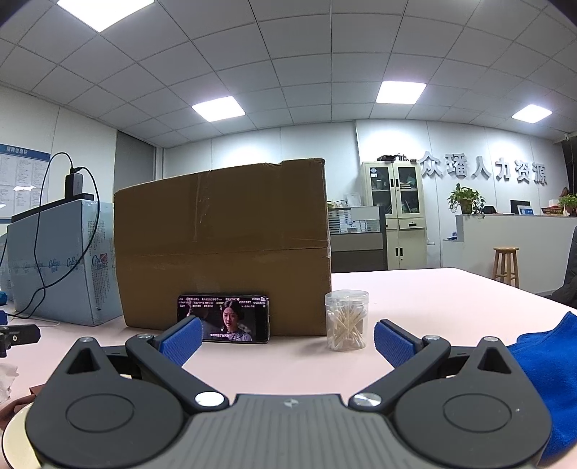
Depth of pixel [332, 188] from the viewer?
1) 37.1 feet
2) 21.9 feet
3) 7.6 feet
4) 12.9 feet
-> 4
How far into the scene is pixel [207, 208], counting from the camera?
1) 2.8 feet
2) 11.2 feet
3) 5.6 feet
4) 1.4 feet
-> 4
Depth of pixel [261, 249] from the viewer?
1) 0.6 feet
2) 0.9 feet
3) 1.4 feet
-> 3
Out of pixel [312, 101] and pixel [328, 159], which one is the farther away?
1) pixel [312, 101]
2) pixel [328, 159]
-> 2
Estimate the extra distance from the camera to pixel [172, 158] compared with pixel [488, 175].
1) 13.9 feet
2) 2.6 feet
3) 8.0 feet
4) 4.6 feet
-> 2
